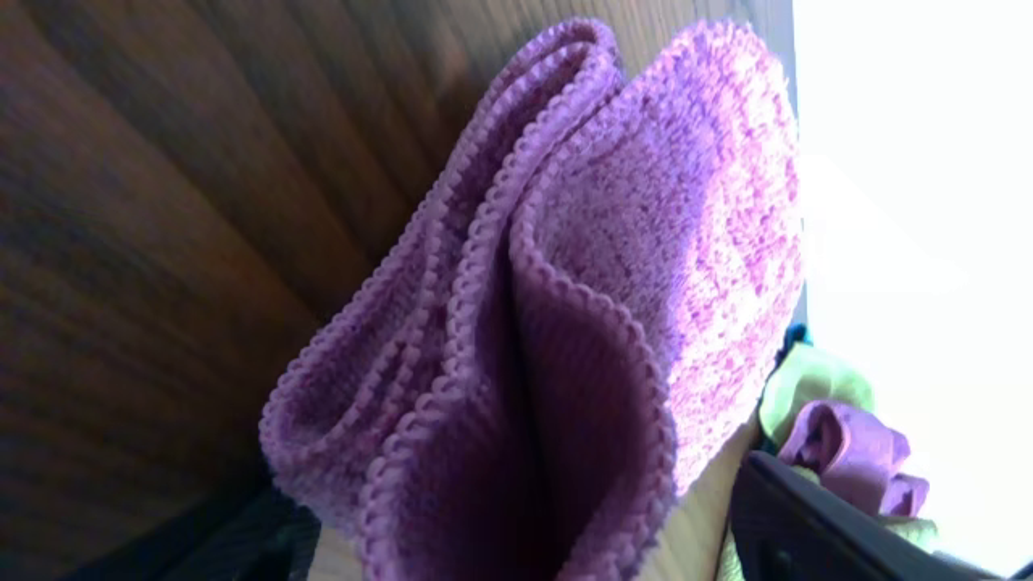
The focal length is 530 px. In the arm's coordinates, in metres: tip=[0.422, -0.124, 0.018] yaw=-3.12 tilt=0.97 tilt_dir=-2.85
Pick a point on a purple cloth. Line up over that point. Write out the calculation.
Purple cloth: at (841, 443)
Where the gripper would land: (515, 476)
Offset right in the picture ≈ 0.389 m
Offset up in the picture ≈ -0.157 m (measured parallel to the ground, though from here the point appears above the landing spot)
Picture right, in the arm's axes = (cos(yaw), sin(yaw)) = (cos(-3.12), sin(-3.12)) = (-1.000, -0.022)
Picture up, in the arm's axes = (-sin(yaw), cos(yaw)) = (0.022, -1.000)
Move = offset right × picture right + offset up × picture up = 0.389 × (-1.000, -0.022) + (-0.157) × (0.022, -1.000) = (-0.392, 0.148) m
New position = tip + move = (0.422, -0.124) + (-0.392, 0.148) = (0.030, 0.024) m
Length of the move = √((-0.392)² + 0.148²) = 0.419 m
Lined up before the move (within 0.02 m)? 0.419 ≥ 0.02, so no
